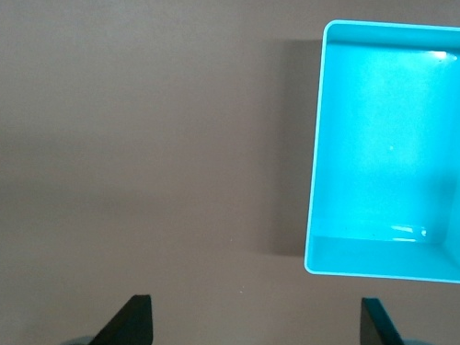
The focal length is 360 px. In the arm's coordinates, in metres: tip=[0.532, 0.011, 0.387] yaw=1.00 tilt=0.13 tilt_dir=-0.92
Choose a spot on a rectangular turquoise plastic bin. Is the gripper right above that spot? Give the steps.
Rectangular turquoise plastic bin: at (420, 101)
Going straight down, the gripper lands at: (283, 155)
Error right in the image ≈ 0.200 m
Error up in the image ≈ 0.079 m
Image right, in the arm's axes = (cos(yaw), sin(yaw)) = (cos(1.00), sin(1.00)) = (0.540, 0.841)
Image up, in the arm's axes = (-sin(yaw), cos(yaw)) = (-0.841, 0.540)
Move = error right × image right + error up × image up = 0.200 × (0.540, 0.841) + 0.079 × (-0.841, 0.540) = (0.042, 0.211) m
Goal = tip + move = (0.532, 0.011) + (0.042, 0.211) = (0.574, 0.222) m
Length of the move = √(0.042² + 0.211²) = 0.215 m
Lined up (within 0.02 m)? 0.215 ≥ 0.02, so no
